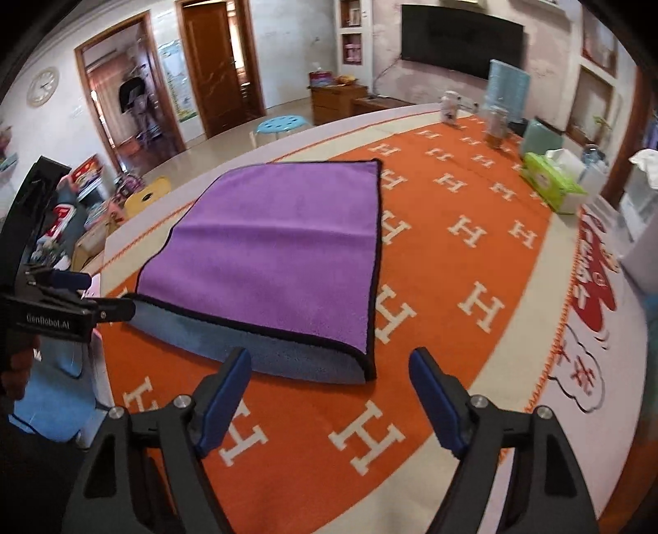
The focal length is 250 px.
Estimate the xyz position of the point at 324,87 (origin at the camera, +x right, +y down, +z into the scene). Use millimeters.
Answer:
(-58, -1928, 1934)

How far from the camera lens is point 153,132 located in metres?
2.969

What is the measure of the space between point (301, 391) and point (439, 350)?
126 millimetres

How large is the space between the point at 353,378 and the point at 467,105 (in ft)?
7.737

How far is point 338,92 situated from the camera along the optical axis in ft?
6.146

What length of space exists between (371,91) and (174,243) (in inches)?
105.85

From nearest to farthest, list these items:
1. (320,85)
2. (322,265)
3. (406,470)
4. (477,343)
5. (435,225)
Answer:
(406,470) < (477,343) < (322,265) < (435,225) < (320,85)

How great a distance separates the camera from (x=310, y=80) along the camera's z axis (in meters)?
1.940

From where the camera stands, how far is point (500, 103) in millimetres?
461

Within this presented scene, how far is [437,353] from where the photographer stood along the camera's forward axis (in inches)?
8.10

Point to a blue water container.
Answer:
(506, 86)

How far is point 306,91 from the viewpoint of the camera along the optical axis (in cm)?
301.7

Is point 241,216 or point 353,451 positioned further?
point 241,216

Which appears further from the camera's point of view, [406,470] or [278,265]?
[278,265]

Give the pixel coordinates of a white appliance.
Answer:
(642,214)

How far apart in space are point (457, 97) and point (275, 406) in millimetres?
791

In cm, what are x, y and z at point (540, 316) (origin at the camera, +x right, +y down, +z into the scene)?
(24.5, 4.0, 21.4)

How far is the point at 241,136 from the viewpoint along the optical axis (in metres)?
2.432

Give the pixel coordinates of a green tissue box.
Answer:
(551, 185)

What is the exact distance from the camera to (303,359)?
19.1cm
